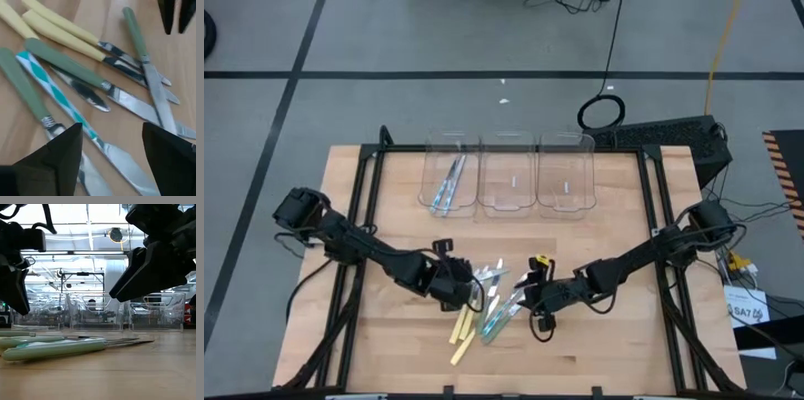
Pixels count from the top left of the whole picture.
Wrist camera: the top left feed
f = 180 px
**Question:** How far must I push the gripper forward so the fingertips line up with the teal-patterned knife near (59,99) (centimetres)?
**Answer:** 6.6 cm.

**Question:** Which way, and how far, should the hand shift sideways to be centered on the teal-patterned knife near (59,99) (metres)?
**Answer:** Left by 0.047 m.

